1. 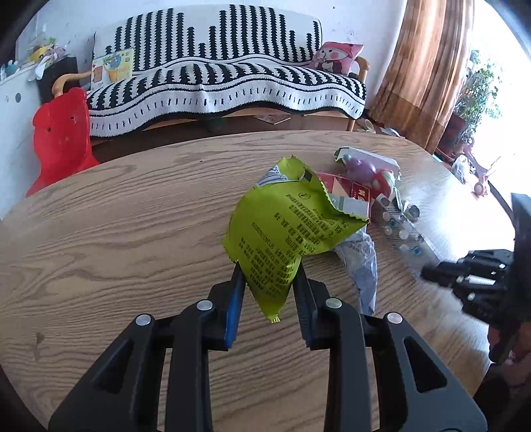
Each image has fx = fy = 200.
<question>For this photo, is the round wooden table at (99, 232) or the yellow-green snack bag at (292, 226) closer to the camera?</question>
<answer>The yellow-green snack bag is in front.</answer>
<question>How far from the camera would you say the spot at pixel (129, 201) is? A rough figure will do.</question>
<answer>Looks like 21 centimetres.</answer>
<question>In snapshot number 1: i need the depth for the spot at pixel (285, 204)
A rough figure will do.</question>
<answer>Looks like 10 centimetres.</answer>
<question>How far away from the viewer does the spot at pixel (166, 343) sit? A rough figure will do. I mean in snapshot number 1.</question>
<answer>The spot at pixel (166, 343) sits about 6 centimetres away.</answer>
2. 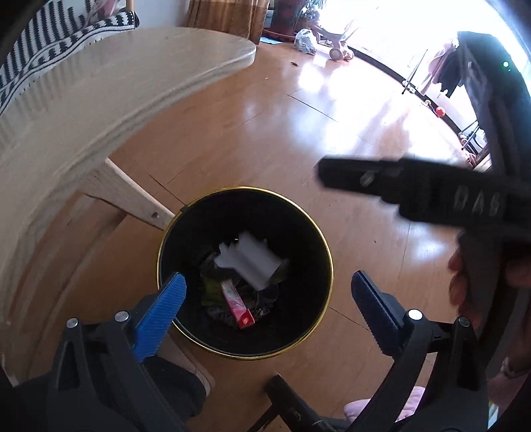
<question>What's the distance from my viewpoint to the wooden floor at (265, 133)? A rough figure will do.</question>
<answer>Roughly 78 centimetres.</answer>
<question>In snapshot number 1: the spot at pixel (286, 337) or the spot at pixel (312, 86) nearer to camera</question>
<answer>The spot at pixel (286, 337) sits closer.</answer>
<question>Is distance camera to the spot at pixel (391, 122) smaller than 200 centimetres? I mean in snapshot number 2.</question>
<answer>yes</answer>
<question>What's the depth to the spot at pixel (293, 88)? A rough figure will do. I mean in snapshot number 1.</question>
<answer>Its depth is about 79 centimetres.</answer>
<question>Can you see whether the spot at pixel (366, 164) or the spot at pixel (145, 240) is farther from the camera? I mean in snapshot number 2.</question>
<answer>the spot at pixel (145, 240)</answer>
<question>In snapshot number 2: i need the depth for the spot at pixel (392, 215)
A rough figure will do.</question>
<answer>That's 71 centimetres.</answer>
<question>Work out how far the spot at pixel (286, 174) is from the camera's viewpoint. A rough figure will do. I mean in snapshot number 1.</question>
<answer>The camera is 12 centimetres from the spot at pixel (286, 174).</answer>
